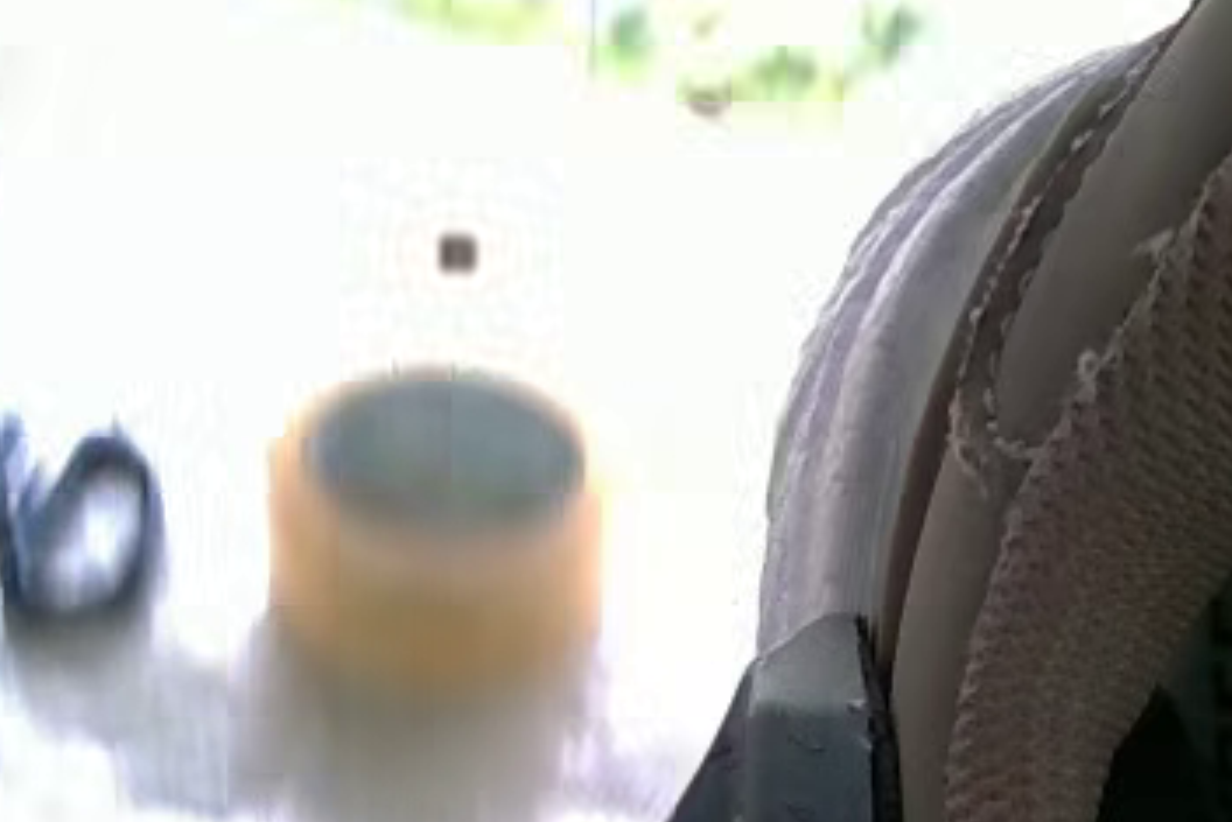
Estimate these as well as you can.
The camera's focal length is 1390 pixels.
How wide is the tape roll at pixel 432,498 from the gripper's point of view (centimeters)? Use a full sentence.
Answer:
The span of the tape roll at pixel 432,498 from edge to edge is 9.2 cm.
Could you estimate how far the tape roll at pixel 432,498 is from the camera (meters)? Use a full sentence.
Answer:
Relative to the camera, the tape roll at pixel 432,498 sits at a depth of 0.380 m.
